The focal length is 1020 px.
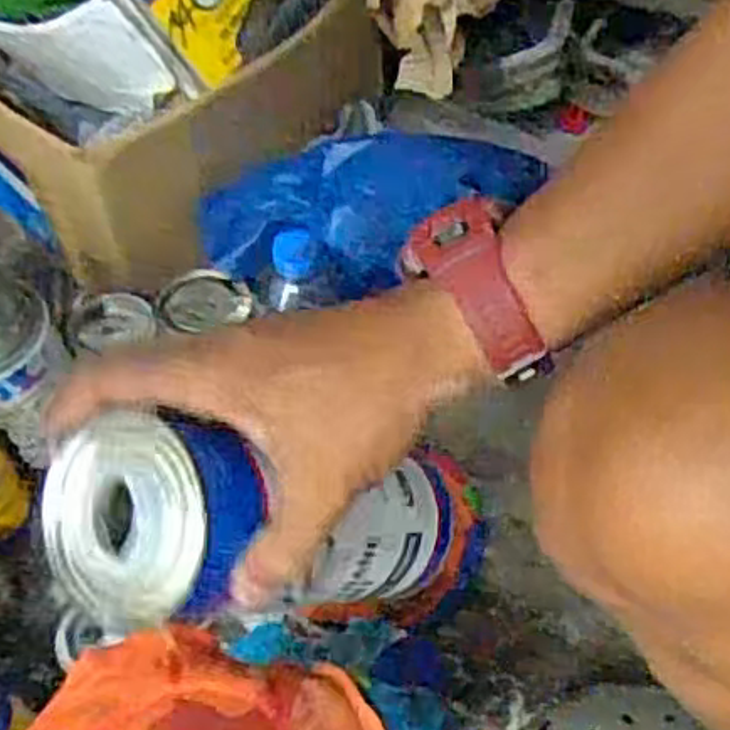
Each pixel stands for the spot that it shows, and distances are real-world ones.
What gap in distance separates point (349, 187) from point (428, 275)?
1.368ft

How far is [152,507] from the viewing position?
15.51 inches

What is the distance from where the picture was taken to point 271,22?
32.82 inches

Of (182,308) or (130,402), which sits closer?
(130,402)

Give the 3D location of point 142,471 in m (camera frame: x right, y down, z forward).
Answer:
(-0.085, 0.042, 0.395)

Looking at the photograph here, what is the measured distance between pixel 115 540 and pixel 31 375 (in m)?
0.408

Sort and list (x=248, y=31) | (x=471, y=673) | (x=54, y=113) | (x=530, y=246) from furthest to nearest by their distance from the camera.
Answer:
(x=54, y=113) → (x=248, y=31) → (x=471, y=673) → (x=530, y=246)

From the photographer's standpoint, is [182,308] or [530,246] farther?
[182,308]

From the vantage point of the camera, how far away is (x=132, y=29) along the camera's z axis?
0.793 m

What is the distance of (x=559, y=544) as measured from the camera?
1.119 feet

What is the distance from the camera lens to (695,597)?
0.305 metres

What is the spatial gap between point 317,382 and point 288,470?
0.117 feet

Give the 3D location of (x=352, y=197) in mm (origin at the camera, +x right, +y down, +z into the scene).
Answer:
(-9, -125, 807)

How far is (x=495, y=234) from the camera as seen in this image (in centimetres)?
39.8

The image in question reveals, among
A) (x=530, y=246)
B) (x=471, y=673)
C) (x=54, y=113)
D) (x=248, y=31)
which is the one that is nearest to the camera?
(x=530, y=246)

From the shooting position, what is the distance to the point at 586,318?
0.396 metres

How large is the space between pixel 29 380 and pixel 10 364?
21 millimetres

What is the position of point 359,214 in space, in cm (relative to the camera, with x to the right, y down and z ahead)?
(-0.4, -11.2, 80.2)

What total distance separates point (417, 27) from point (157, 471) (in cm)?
55.9

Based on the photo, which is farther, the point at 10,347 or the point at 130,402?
the point at 10,347

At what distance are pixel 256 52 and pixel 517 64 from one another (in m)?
0.238

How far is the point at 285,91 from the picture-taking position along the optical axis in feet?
2.878

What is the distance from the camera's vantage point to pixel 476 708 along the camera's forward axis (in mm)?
719
